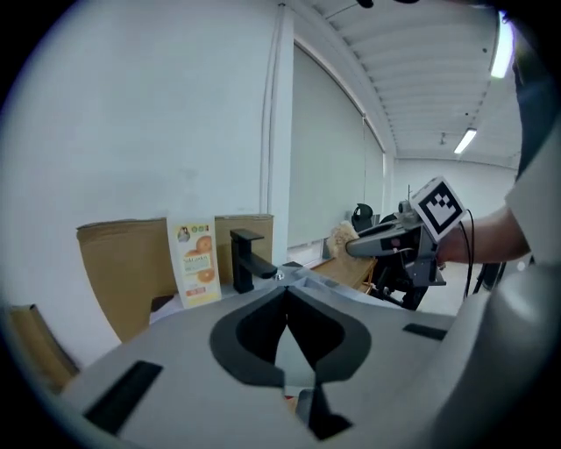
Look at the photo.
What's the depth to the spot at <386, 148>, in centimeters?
269.4

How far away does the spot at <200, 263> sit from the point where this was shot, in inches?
9.7

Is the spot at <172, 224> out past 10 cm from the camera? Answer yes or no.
yes

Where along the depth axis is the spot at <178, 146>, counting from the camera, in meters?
0.286

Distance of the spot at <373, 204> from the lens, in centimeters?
228.5

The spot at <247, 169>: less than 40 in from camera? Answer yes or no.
yes

